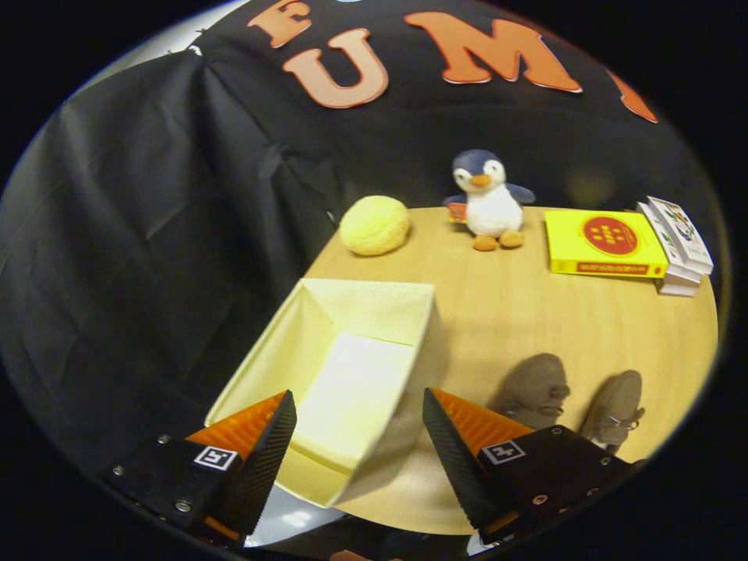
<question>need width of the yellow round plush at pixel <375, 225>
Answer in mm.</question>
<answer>160 millimetres</answer>
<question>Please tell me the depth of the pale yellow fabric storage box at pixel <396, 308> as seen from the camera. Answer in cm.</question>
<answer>30.2 centimetres</answer>
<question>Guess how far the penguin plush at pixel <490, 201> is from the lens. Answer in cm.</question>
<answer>41.7 centimetres</answer>
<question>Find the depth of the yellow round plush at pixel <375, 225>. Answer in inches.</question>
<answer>20.7 inches</answer>
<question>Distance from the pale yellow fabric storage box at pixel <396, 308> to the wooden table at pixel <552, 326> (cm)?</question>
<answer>26.0 centimetres</answer>
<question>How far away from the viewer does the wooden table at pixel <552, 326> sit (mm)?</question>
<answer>311 millimetres</answer>
